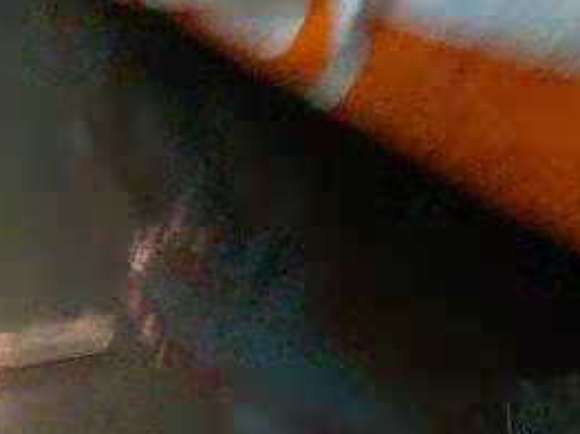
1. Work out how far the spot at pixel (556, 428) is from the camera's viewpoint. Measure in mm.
94 mm.
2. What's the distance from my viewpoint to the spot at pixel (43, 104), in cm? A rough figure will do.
18 cm.
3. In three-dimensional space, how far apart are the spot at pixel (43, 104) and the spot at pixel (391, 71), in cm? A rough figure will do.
7 cm.
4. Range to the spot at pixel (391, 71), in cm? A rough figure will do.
15 cm.
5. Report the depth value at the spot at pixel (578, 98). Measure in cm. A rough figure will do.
13 cm.
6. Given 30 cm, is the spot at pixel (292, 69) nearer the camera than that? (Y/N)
Y.
